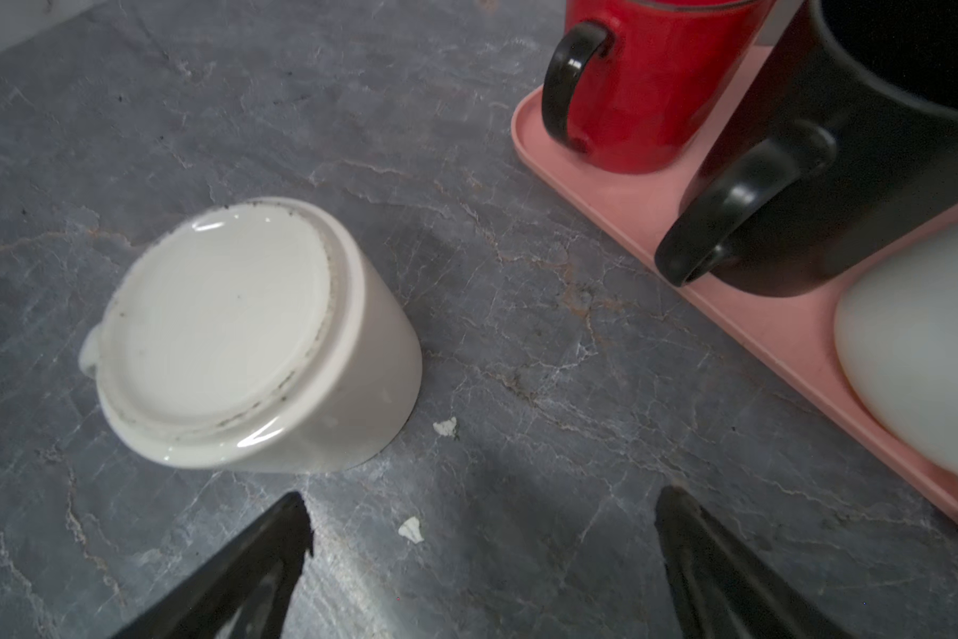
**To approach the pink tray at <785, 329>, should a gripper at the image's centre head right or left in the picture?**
right

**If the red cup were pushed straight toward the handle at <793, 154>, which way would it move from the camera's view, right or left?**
right

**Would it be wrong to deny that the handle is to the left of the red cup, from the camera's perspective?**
no

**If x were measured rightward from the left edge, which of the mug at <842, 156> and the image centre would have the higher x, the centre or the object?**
the object

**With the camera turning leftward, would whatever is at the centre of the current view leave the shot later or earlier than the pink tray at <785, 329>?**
later

